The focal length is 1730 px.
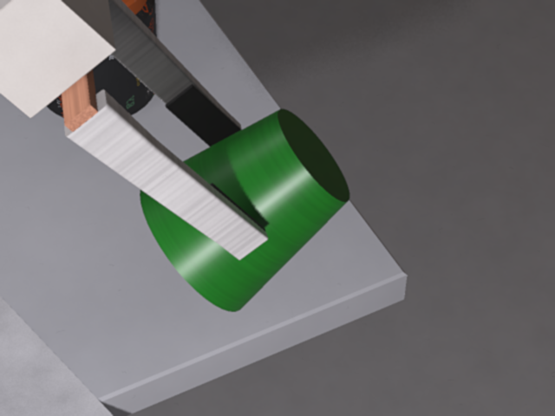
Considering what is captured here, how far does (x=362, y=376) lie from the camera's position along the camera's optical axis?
2215mm

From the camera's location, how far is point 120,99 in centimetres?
120.2

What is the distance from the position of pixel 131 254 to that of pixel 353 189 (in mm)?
1304

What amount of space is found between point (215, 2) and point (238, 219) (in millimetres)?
1911

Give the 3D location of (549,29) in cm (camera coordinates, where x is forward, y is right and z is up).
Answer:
(266.0, 41.9, 27.6)

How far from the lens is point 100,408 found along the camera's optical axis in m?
1.06

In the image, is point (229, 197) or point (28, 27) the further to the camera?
point (229, 197)

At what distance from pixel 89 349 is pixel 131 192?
0.443ft

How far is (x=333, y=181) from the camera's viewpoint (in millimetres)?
850

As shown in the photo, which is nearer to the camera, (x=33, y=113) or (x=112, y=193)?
(x=33, y=113)

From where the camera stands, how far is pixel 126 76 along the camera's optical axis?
1.19 metres

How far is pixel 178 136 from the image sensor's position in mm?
1216

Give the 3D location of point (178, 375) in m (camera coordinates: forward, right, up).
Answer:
(1.088, -0.063, -0.106)

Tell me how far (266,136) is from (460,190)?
1622mm

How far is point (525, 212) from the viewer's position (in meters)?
2.41

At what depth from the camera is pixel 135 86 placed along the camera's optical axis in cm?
120.3

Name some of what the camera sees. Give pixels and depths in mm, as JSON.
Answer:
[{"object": "cup", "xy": [265, 188], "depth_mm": 826}]

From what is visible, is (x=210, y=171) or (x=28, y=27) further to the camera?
(x=210, y=171)
